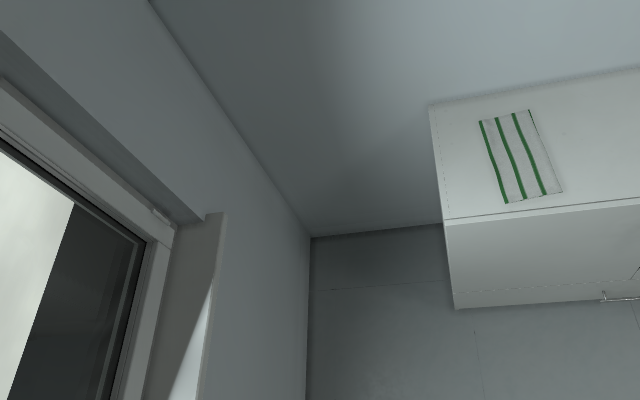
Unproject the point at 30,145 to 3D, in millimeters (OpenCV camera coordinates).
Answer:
(-548, -103, 862)

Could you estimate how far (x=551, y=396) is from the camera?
1.720m

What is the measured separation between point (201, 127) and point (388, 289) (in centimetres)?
117.7

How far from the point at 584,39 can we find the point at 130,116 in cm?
122.5

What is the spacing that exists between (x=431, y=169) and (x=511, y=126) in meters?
0.482

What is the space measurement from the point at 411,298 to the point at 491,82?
1.040m

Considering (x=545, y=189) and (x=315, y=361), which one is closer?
(x=545, y=189)

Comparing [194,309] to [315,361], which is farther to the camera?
[315,361]

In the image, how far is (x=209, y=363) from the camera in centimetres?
125.3

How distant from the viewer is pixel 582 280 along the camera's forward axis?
160.4 centimetres

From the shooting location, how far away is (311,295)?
220.2 cm

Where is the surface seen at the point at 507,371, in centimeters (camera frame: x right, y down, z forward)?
(74.2, 67.9, 180.3)

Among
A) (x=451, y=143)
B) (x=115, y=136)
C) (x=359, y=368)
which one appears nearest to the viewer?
(x=115, y=136)

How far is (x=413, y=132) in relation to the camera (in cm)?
162.9

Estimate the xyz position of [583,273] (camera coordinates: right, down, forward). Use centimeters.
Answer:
(89.6, 25.0, 154.9)

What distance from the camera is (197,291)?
121.3 cm

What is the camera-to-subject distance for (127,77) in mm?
1068

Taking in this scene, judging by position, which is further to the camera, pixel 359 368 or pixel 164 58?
pixel 359 368

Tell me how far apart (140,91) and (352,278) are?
4.550 feet

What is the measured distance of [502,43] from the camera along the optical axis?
4.229 ft

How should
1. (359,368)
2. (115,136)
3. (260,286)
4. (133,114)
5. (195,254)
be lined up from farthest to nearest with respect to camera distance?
1. (359,368)
2. (260,286)
3. (195,254)
4. (133,114)
5. (115,136)

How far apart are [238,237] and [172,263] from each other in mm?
294

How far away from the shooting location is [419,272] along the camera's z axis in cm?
210.9
